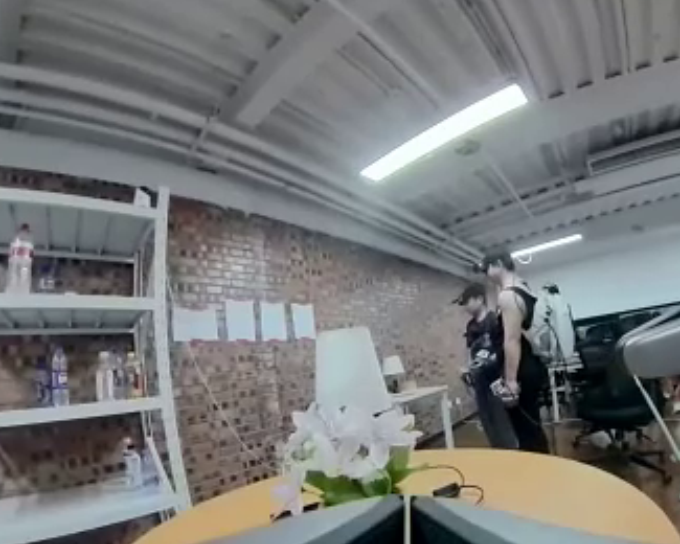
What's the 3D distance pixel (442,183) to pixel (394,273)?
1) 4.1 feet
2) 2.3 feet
1
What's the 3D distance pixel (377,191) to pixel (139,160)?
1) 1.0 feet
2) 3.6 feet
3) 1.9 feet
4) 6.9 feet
4
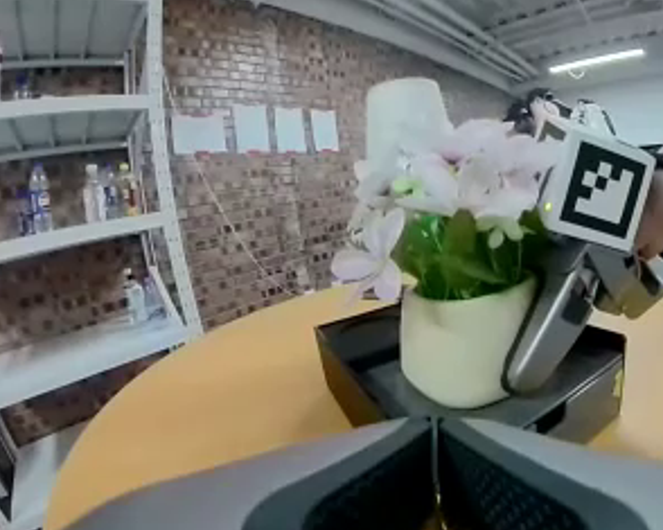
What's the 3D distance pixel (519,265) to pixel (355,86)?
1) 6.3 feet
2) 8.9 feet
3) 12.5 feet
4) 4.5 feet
2
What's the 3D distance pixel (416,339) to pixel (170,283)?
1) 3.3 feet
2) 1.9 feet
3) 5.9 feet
3
